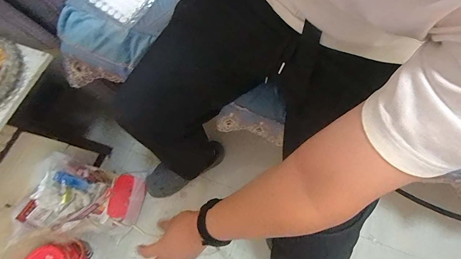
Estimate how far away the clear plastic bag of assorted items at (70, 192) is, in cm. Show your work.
Opposite edges: (13, 210), (144, 197)
Actual size ≈ 39.4 cm
Size in pixels = sqrt((144 - 13)^2 + (210 - 197)^2) = 132 px
Focal length ≈ 260 px
Depth = focal length * actual size / size in pixels = 260 * 39.4 / 132 = 77.6 cm
